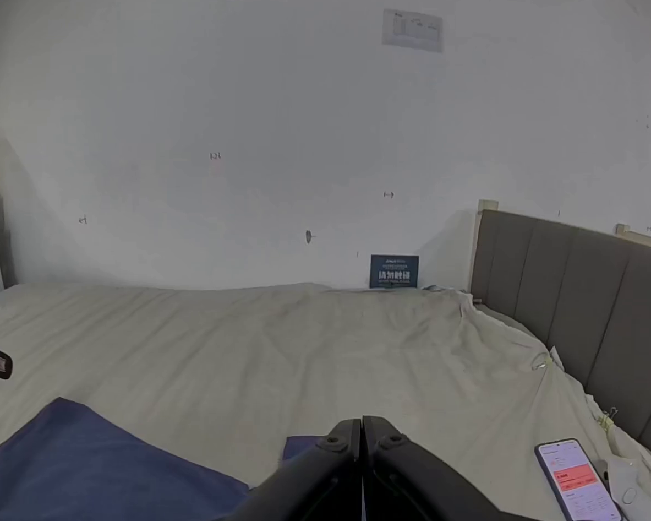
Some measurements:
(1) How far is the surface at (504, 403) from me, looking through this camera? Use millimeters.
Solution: Maybe 420 millimeters.
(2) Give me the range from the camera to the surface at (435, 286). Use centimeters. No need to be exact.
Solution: It's about 107 centimeters away.
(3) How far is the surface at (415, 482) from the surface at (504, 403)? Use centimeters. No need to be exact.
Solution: Roughly 49 centimeters.
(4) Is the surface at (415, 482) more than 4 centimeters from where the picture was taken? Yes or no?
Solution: yes
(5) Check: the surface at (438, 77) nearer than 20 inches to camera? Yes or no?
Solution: no
